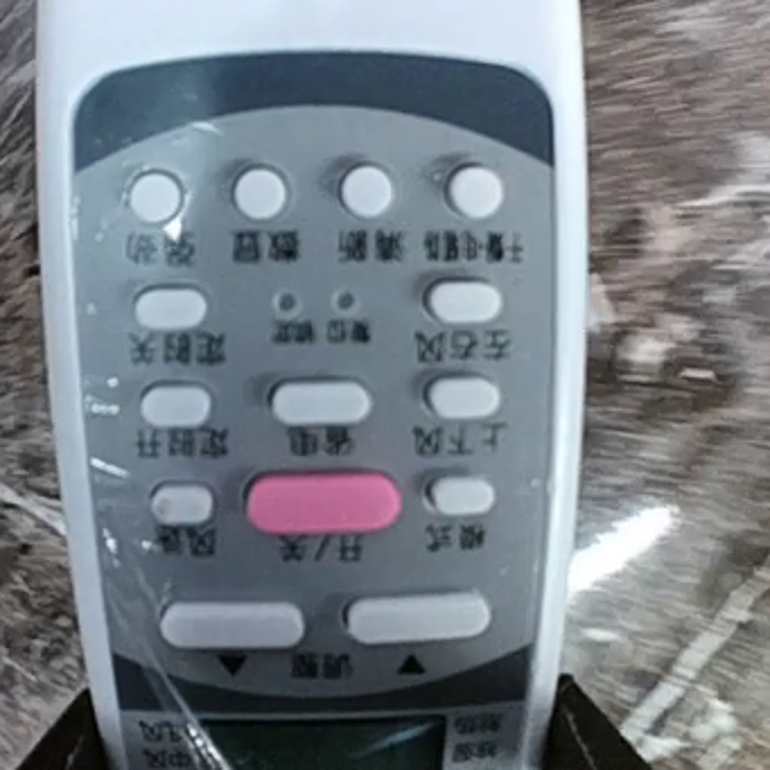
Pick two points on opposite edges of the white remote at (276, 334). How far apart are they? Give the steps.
True span ≈ 5.0 cm
Opposite edges: (48, 339), (583, 329)
Span in pixels = √((583 - 48)² + (339 - 329)²) = 535 px
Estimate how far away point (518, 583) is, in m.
0.07
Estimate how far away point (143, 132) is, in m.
0.07
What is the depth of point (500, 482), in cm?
7.0
